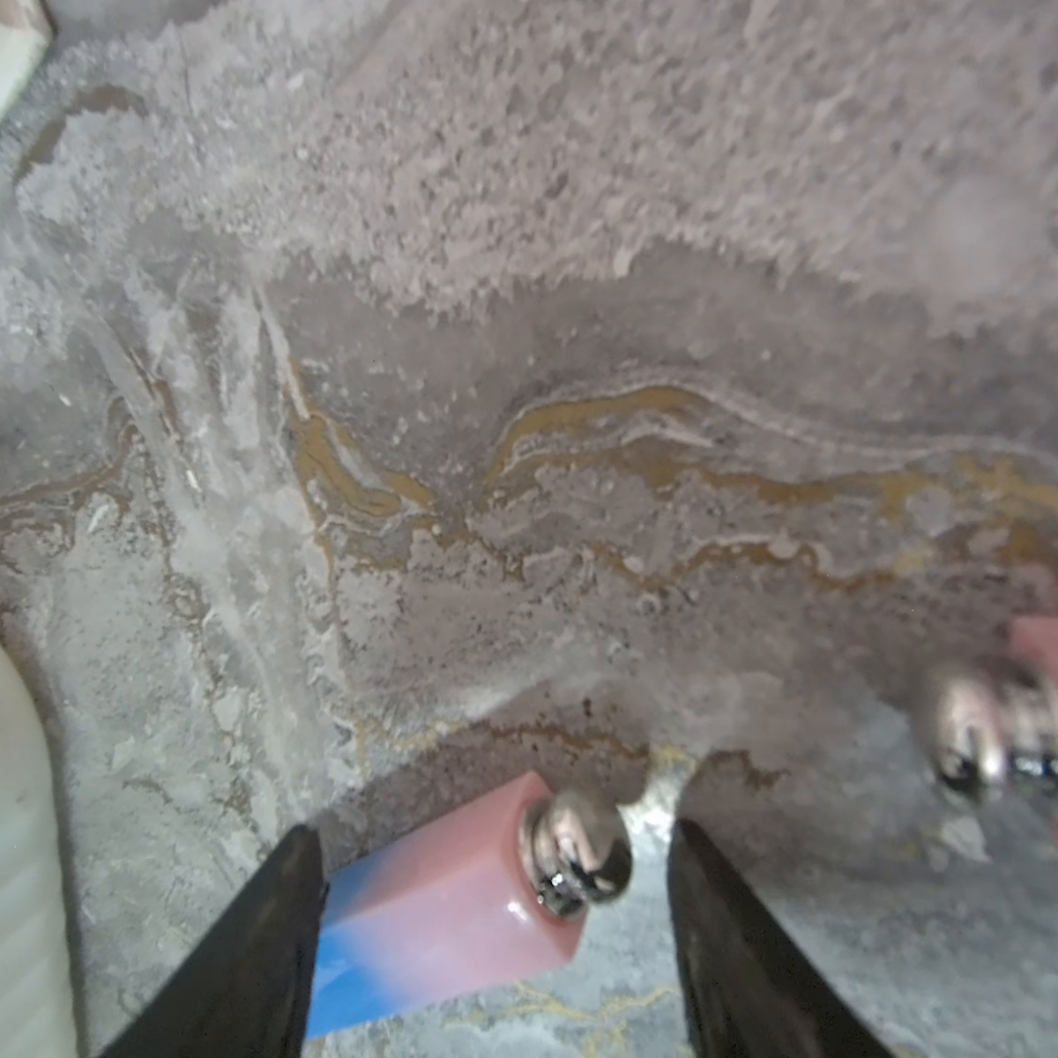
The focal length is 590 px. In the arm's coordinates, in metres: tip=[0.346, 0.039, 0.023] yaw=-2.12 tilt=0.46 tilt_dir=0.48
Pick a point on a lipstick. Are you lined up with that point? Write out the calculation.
Lipstick: at (462, 897)
Going straight down, the gripper lands at: (501, 858)
Error right in the picture ≈ -0.003 m
Error up in the picture ≈ -0.002 m
Picture right, in the arm's axes = (cos(yaw), sin(yaw)) = (cos(-2.12), sin(-2.12)) = (-0.522, -0.853)
Picture up, in the arm's axes = (-sin(yaw), cos(yaw)) = (0.853, -0.522)
Move = error right × picture right + error up × picture up = -0.003 × (-0.522, -0.853) + (-0.002) × (0.853, -0.522) = (0.000, 0.004) m
Goal = tip + move = (0.346, 0.039) + (0.000, 0.004) = (0.346, 0.043) m
Distance to move = √(0.000² + 0.004²) = 0.004 m
Lined up (within 0.02 m)? 0.004 < 0.02, so yes
